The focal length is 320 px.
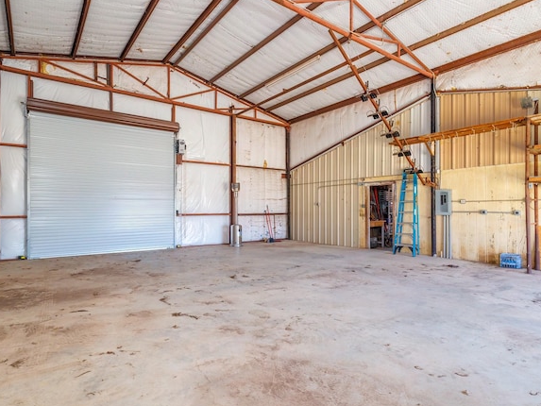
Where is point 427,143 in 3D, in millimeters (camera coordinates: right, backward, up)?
(3747, -7614, 1428)

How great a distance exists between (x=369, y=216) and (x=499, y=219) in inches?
132

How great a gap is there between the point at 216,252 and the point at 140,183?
9.35ft

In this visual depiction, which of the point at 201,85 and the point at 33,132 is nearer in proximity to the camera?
the point at 33,132

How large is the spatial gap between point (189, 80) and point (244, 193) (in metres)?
3.85

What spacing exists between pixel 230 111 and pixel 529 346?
377 inches

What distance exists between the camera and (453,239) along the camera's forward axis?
7.30m

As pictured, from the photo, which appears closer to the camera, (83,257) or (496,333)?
(496,333)

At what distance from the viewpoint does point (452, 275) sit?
18.3ft

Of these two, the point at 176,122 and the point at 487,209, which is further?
the point at 176,122

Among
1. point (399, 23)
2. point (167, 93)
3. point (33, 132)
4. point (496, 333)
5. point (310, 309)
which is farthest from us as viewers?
point (167, 93)

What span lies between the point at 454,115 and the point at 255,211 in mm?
6514

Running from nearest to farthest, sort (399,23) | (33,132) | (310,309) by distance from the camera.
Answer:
(310,309) → (399,23) → (33,132)

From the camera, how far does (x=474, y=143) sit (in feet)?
22.8

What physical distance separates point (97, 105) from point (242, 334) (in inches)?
303

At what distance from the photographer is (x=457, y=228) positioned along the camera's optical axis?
7.24m

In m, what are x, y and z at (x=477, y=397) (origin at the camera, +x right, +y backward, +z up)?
(1.31, -1.99, -1.23)

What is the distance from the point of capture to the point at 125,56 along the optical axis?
27.2 feet

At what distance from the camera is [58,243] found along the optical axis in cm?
768

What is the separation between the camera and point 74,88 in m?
8.02

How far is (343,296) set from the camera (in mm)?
4243

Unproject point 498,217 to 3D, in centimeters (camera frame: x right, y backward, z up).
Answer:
(473, -657, -31)

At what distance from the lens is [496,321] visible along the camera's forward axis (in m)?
3.30
